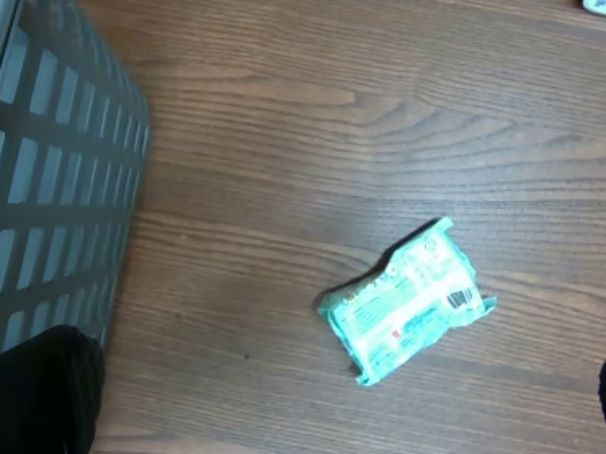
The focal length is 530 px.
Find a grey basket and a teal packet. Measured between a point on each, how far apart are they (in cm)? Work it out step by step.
Grey basket: at (44, 160), depth ≈ 21.9 cm
Teal packet: at (394, 311), depth ≈ 38.5 cm
Offset across the image ≈ 19.1 cm
Depth offset = 38.5 - 21.9 = 16.6 cm
Distance = √(offset across the image² + depth offset²) = √(19.1² + 16.6²) = 25.3 cm
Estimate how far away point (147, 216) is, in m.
0.411
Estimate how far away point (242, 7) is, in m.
0.431
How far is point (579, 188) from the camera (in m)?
0.428
